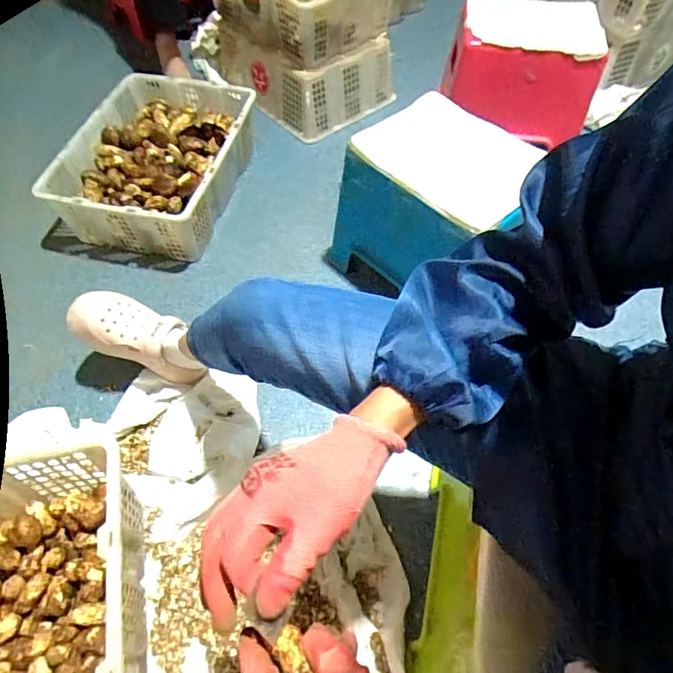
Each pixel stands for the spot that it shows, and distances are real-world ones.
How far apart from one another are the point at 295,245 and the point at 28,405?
2.033 feet

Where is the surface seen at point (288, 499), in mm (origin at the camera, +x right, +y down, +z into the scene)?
(-30, 101, 297)

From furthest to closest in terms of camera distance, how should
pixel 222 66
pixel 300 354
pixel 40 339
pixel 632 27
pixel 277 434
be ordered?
pixel 222 66, pixel 632 27, pixel 40 339, pixel 277 434, pixel 300 354

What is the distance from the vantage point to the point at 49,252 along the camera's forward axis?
3.529ft

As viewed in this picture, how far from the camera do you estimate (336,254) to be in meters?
1.024

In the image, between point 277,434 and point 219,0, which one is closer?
point 277,434

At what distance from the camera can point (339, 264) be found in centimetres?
103.9

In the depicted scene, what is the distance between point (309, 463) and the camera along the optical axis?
30.8 centimetres

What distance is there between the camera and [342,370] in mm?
458

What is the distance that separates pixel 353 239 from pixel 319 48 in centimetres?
54.4

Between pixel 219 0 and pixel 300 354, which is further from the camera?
pixel 219 0

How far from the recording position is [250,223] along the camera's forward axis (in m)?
1.133

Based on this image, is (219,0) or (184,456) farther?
(219,0)

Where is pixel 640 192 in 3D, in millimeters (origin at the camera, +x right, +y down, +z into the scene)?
(174, -82, 272)

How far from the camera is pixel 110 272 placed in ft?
3.444

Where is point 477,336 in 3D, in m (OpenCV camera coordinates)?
(0.105, 0.000, 0.356)

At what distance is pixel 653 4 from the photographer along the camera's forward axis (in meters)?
1.219

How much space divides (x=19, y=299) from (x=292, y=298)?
0.822m

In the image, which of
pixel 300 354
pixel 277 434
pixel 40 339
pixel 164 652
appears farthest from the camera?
pixel 40 339

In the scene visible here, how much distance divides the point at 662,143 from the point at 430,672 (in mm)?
639

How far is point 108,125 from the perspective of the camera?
42.95 inches

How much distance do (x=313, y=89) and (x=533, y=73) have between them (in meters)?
0.532

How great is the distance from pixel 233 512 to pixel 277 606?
0.062 metres
